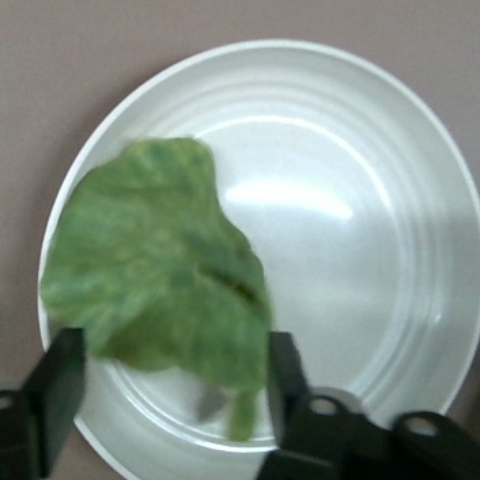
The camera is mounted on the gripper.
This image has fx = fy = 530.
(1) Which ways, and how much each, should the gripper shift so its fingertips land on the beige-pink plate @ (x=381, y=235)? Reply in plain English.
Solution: 0.091 m to the right, 0.026 m up and 0.084 m forward, relative to the hand.
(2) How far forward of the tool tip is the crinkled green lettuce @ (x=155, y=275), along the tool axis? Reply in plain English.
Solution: Looks like 0.030 m.
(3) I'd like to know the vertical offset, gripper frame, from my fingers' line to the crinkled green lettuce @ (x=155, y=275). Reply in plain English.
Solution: The crinkled green lettuce @ (x=155, y=275) is 0.023 m up.
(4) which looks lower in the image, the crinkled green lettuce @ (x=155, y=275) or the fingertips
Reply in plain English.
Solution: In the image, the fingertips appear lower than the crinkled green lettuce @ (x=155, y=275).
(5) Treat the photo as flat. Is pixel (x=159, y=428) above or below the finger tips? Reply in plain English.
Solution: Pixel (x=159, y=428) appears below the finger tips in the photo.
